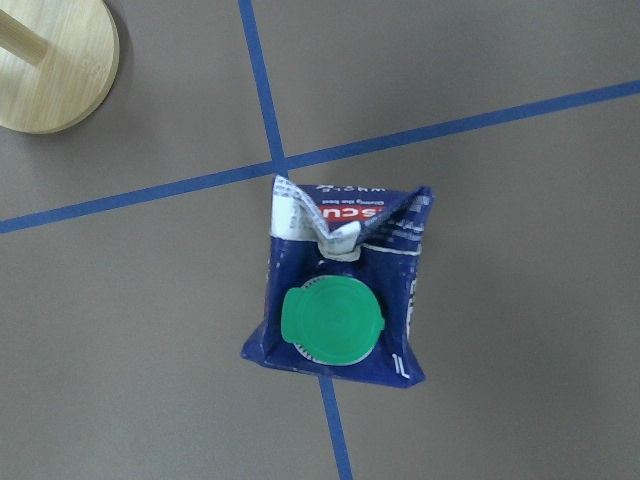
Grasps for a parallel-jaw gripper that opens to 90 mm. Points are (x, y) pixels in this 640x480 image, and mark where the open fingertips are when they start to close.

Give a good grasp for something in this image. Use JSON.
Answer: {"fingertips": [[244, 276], [434, 285]]}

